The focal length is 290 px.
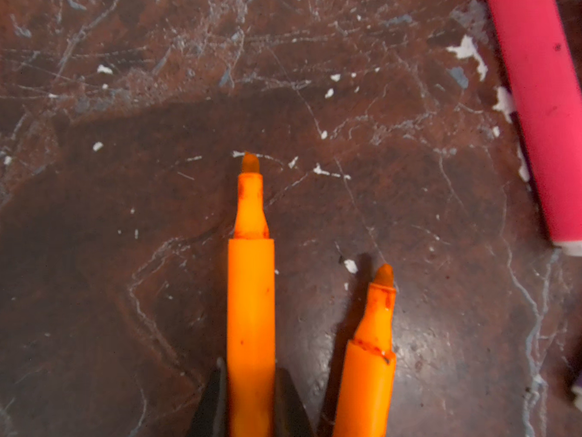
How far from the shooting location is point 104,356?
89mm

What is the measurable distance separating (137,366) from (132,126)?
7.8cm

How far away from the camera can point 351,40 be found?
112 millimetres

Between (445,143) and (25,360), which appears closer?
(25,360)

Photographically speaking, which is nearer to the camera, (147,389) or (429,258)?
(147,389)

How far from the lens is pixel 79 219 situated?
90 millimetres

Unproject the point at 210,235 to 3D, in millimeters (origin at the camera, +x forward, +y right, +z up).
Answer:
(98, -29, -6)

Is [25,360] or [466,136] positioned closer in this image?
[25,360]

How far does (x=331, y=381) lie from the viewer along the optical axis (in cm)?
10.2

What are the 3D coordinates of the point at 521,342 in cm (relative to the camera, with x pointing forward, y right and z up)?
(11.6, 8.2, -4.2)

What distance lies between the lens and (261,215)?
0.298 ft

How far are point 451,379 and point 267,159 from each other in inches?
3.87

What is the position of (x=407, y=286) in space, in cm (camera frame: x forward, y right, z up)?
(10.9, 4.1, -2.3)

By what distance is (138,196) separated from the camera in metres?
0.094

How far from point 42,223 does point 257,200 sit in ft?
0.245

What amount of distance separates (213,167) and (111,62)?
2.00 inches

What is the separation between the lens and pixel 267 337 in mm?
86

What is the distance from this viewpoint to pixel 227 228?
9.9 cm

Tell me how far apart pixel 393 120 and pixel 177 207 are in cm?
8.4

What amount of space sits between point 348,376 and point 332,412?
1.7cm

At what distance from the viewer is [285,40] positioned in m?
0.107
